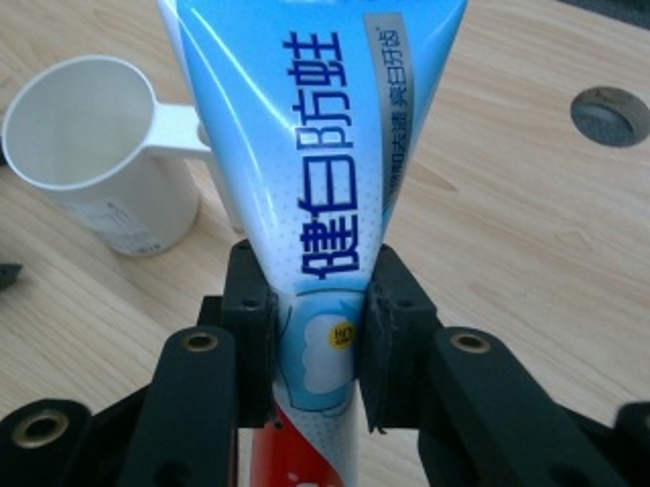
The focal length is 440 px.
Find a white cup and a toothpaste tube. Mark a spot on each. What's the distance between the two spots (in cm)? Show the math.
White cup: at (98, 143), depth ≈ 26.1 cm
Toothpaste tube: at (313, 74), depth ≈ 7.5 cm
Difference in the image plane ≈ 11.3 cm
Depth difference = 26.1 − 7.5 = 18.6 cm
Distance = √(difference in the image plane² + depth difference²) = √(11.3² + 18.6²) = 21.8 cm
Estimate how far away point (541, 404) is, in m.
0.057
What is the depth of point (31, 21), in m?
0.375
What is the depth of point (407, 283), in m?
0.082
